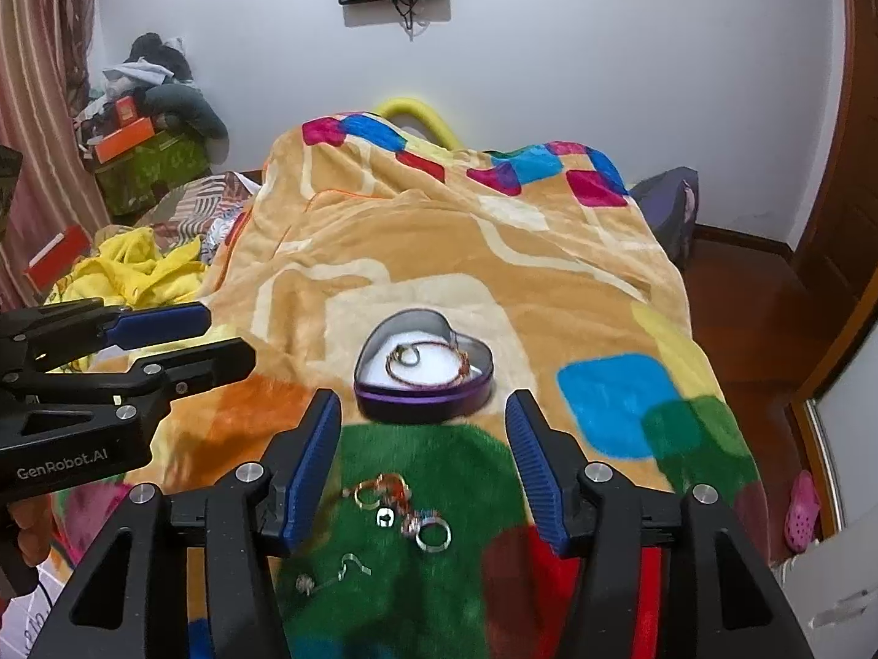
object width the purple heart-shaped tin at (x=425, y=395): 98 millimeters
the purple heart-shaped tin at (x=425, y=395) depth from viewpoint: 247 millimeters
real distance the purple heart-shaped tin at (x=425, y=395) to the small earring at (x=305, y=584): 145 millimeters
